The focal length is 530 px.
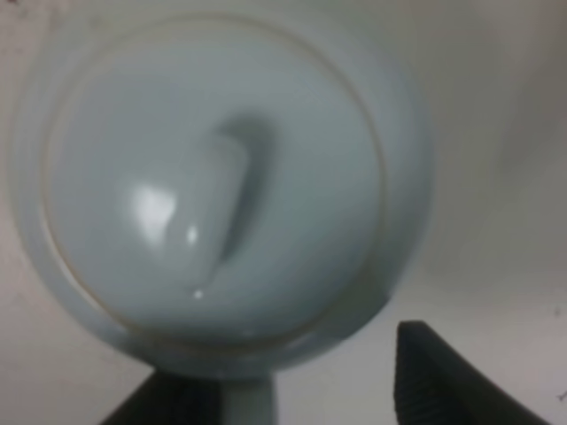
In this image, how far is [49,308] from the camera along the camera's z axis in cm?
15.7

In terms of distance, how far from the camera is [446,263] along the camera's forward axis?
15.5cm

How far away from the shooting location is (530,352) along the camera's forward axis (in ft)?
0.527

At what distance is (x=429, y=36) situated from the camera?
0.141 meters

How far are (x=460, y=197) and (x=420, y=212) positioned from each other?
0.012 meters

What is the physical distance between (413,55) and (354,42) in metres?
0.016

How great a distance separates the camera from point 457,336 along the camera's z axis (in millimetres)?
159

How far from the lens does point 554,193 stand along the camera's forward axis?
15.0 cm

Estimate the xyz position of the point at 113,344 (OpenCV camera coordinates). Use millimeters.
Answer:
(-49, 37, 157)

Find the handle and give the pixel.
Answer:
(249, 403)

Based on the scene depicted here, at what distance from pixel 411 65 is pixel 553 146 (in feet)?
0.148

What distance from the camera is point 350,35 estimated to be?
139 millimetres

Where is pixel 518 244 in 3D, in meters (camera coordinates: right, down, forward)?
(0.068, 0.008, 0.153)

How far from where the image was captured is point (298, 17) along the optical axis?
13.6cm

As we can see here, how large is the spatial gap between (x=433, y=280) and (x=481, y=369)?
32 mm
